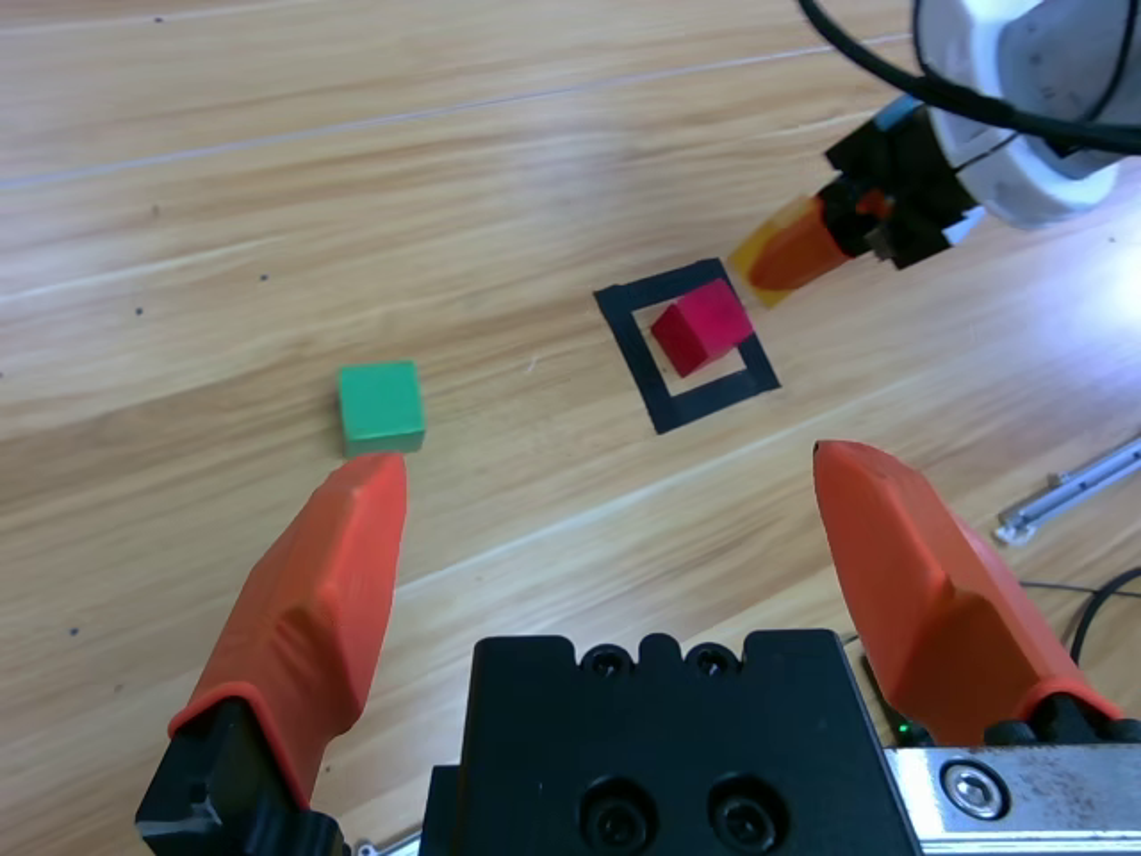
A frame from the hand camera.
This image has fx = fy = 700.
Which direction, right or left, gets the small rigid red cube near (706, 321) over to the green cube near (382, 411)? left
The small rigid red cube near (706, 321) narrower than 0.91 in? True or false? false
